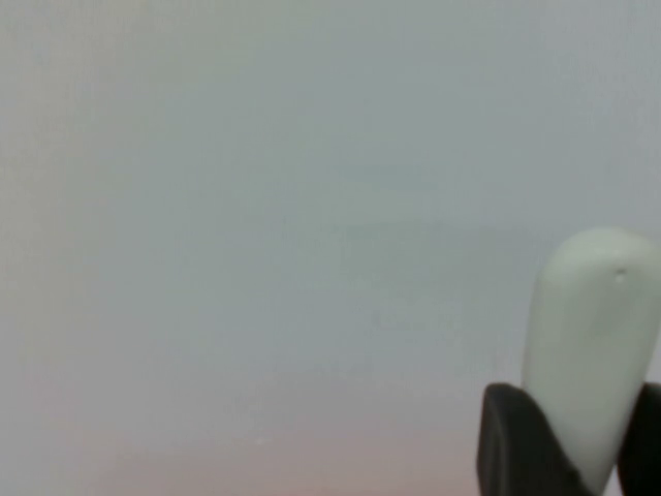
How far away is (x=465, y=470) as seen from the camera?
0.957ft

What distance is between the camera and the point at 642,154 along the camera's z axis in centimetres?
22.9

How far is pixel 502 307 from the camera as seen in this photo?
0.264 metres

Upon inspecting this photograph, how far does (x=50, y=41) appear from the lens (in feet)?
0.999

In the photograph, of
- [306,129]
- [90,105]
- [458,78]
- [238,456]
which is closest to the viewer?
[458,78]

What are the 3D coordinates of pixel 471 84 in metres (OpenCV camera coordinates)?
(0.055, -0.068, 0.243)

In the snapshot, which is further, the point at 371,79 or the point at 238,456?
the point at 238,456

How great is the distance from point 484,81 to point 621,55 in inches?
1.86

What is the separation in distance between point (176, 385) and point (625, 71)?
25.8 cm

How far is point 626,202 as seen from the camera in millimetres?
236

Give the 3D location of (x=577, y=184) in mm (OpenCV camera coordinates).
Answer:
(95, -29, 240)

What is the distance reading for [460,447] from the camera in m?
0.289

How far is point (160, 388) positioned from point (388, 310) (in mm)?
142

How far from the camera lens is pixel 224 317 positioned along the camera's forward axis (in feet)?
1.036

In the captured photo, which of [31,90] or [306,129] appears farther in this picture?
[31,90]

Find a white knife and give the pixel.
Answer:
(589, 352)

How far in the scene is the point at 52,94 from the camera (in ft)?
1.025

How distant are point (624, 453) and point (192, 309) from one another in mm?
239
